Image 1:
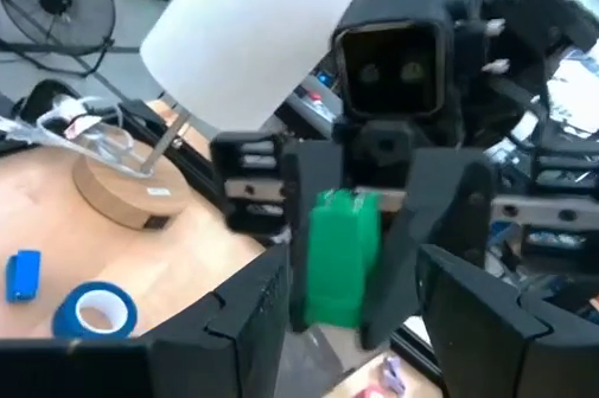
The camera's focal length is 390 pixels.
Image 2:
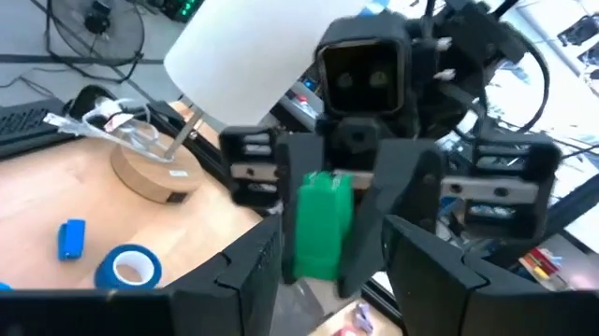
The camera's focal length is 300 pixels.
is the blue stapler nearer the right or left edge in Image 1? left
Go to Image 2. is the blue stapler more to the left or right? left
